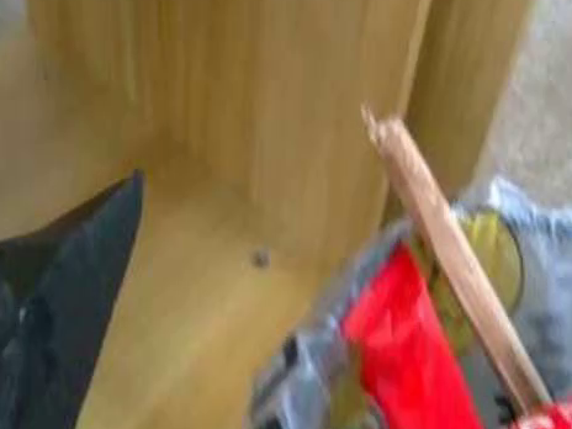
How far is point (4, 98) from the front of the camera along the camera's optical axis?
1.783 ft

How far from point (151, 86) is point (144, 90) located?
0.01 m

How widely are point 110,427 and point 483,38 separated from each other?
0.32 m

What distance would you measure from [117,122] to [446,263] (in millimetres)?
368

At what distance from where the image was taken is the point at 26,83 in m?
0.56

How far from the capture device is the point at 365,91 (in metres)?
0.39

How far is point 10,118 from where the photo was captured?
53.0 centimetres

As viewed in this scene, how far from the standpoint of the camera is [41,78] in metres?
0.56

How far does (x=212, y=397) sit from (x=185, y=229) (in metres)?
0.12

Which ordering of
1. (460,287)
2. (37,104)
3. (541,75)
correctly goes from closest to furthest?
(460,287) → (37,104) → (541,75)

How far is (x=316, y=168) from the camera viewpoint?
17.43 inches

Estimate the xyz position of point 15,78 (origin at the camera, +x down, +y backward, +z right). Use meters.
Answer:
(-0.093, -0.560, -0.244)

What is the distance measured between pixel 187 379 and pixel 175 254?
0.279 feet

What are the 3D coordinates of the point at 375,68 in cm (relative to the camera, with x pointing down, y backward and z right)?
(-6.9, -37.3, 5.6)

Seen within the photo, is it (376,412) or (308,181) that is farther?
(308,181)

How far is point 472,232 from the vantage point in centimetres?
26.3

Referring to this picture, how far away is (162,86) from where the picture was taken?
20.31 inches

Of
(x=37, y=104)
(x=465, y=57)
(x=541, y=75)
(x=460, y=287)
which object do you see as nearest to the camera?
(x=460, y=287)

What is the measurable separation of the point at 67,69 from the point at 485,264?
0.44 metres

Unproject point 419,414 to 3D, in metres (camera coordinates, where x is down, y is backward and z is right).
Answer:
(0.061, -0.241, 0.054)

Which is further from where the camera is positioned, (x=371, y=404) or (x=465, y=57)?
(x=465, y=57)

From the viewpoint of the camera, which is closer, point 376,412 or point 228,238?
point 376,412

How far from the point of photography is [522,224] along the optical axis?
0.875 ft
